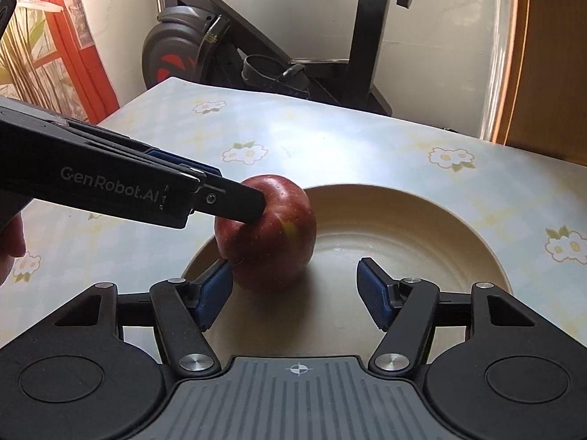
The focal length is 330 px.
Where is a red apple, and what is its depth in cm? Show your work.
Position in the image: (269, 252)
Edge pixels: (219, 249), (315, 217)
Size in pixels = sqrt((315 - 219)^2 + (249 - 217)^2) = 101 px
Physical size: about 5.3 cm
Distance from the camera = focal length * physical size / size in pixels = 330 * 5.3 / 101 = 17.3 cm
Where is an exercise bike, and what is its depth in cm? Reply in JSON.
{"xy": [202, 41], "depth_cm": 81.5}
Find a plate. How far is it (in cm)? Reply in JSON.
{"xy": [321, 316], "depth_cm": 18.6}
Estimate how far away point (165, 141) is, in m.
0.376
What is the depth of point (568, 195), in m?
0.224
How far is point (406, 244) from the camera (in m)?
0.209
